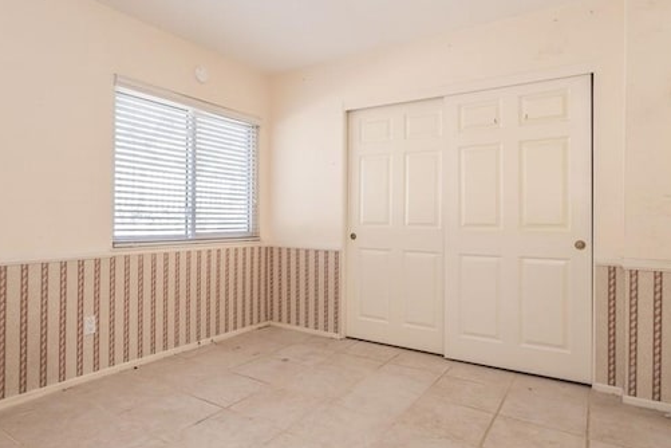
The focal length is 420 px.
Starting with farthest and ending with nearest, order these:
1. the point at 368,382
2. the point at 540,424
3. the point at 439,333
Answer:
the point at 439,333
the point at 368,382
the point at 540,424

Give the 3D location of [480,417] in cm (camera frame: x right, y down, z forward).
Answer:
(80, 108, 242)

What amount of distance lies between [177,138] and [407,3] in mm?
2077

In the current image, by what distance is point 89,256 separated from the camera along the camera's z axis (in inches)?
109

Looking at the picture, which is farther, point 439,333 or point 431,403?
point 439,333

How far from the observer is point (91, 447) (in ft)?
6.35

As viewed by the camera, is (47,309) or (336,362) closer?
(47,309)

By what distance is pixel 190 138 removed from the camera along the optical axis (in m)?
3.58

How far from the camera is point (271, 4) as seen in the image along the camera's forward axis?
2915 mm

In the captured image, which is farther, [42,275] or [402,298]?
[402,298]

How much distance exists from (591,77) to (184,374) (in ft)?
11.4

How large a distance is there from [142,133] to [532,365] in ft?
11.2

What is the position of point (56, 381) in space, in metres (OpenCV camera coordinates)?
(-1.81, 1.02, 2.58)

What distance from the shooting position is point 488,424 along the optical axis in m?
2.35

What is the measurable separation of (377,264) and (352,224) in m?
0.44

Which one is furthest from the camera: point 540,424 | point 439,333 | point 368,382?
point 439,333

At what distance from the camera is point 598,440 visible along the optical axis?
2231mm

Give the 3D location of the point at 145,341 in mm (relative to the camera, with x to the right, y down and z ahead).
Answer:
(-1487, 913, 3154)

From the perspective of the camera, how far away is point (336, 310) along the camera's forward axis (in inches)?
157

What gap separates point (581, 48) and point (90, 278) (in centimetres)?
372

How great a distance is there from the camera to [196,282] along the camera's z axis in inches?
141

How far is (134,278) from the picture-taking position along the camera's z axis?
3074 mm

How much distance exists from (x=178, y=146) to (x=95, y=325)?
1555 millimetres
